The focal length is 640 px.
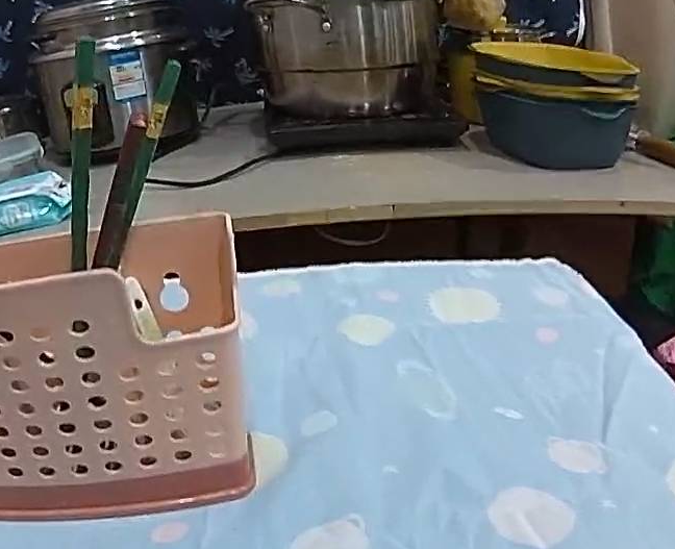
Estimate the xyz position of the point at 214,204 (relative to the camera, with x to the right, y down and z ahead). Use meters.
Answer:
(-0.137, -0.081, 0.724)

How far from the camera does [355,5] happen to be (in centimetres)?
80.6

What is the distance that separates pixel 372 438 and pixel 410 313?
162 mm

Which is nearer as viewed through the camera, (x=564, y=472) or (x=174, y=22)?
(x=564, y=472)

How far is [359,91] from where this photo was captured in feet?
2.856

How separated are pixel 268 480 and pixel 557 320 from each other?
0.956ft

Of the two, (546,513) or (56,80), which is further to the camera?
(56,80)

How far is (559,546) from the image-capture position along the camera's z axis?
302 mm

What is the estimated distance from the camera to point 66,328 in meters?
0.281

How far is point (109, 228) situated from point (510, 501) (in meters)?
0.251

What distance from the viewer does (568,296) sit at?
1.821 feet

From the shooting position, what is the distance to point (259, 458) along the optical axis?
0.367 m

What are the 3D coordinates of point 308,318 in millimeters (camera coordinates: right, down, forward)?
(-23, 35, 520)

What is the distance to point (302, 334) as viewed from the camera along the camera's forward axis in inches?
19.54

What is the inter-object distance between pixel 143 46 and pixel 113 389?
0.744 m

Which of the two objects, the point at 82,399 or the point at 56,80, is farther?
the point at 56,80

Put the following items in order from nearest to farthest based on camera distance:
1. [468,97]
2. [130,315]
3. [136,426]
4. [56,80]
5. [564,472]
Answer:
[130,315] < [136,426] < [564,472] < [56,80] < [468,97]

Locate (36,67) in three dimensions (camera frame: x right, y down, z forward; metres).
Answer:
(-0.444, -0.344, 0.899)

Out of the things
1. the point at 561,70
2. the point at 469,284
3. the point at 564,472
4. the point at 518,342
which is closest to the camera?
the point at 564,472

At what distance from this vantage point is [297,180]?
2.596 feet

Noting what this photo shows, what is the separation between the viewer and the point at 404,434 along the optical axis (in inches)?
15.25

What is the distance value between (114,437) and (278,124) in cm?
65.0

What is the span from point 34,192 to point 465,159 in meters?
0.549
